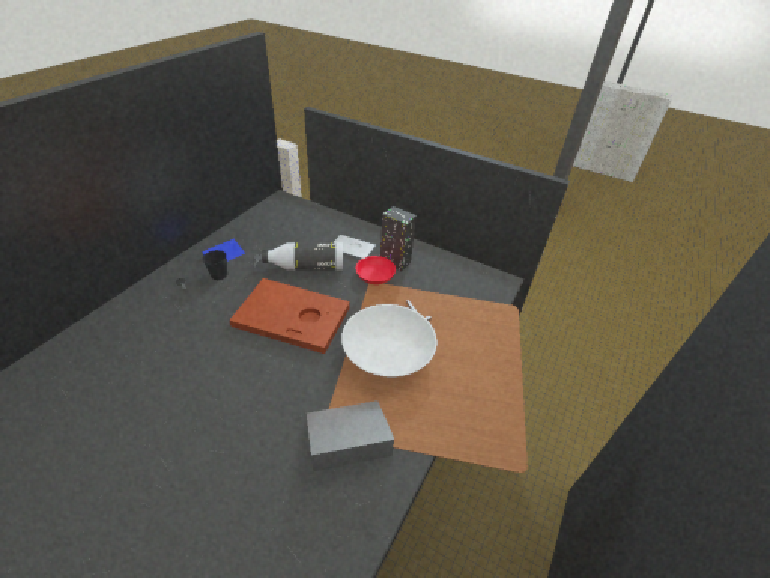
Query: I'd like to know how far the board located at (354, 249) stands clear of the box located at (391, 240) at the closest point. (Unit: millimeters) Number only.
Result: 31
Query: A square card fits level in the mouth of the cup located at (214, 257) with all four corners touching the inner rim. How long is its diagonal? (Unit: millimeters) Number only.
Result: 46
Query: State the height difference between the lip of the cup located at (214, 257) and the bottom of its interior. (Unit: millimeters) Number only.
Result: 44
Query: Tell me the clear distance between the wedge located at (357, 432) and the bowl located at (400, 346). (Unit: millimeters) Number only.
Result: 42
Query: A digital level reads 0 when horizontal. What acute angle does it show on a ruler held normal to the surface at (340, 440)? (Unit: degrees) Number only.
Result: 64
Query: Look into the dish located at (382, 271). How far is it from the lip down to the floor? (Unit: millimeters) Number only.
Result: 16
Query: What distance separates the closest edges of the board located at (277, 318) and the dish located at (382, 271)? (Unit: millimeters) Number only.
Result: 74
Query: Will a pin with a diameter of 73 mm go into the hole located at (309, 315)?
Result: nope
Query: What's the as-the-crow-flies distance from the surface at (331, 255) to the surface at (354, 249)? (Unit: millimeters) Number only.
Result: 107
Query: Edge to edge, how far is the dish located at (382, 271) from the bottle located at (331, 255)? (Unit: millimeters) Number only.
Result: 28
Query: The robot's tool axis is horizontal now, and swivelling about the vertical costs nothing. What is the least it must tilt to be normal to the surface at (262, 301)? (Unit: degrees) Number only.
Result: 90
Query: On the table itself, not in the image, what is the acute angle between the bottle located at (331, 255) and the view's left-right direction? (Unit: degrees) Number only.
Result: 4
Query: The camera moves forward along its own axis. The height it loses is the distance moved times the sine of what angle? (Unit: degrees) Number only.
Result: 42
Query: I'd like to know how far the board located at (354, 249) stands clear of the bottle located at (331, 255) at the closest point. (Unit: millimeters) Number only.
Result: 18
